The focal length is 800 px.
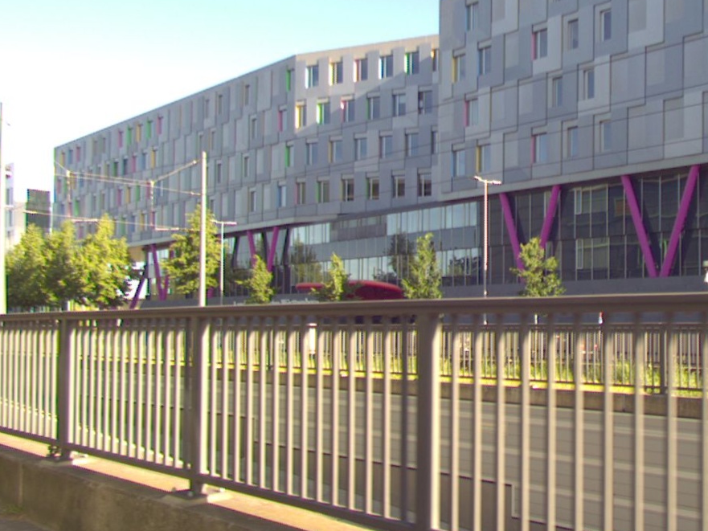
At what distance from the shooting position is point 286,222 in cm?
8114

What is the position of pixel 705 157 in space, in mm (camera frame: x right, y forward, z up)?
(21545, 47070, 6542)

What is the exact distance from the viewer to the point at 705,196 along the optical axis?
47987 mm

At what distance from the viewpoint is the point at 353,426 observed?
1556 centimetres

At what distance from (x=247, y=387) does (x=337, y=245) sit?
5811cm

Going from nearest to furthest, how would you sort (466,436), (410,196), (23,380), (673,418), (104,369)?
(104,369) < (23,380) < (673,418) < (466,436) < (410,196)

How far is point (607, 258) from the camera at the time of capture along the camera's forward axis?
5834 cm

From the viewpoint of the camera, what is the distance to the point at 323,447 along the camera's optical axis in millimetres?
16262

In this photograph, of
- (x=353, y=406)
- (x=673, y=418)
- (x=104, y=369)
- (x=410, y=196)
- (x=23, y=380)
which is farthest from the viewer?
(x=410, y=196)

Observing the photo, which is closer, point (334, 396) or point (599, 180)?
point (334, 396)

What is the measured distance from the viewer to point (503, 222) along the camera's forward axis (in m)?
59.6

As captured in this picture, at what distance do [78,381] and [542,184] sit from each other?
54.0 metres

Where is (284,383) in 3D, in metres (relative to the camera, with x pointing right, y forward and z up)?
(-1.43, 17.51, -2.46)

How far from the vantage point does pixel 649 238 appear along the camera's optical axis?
5092 centimetres

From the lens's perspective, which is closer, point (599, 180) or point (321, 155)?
point (599, 180)

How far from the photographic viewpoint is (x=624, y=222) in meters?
52.6

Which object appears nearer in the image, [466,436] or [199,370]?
[199,370]

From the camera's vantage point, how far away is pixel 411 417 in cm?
1432

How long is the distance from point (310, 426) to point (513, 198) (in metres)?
45.6

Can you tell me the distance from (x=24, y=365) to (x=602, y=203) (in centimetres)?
5684

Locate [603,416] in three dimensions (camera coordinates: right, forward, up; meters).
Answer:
(3.63, 11.20, -2.13)

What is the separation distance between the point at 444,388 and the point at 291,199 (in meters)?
68.1

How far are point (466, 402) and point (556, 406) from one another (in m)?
1.80
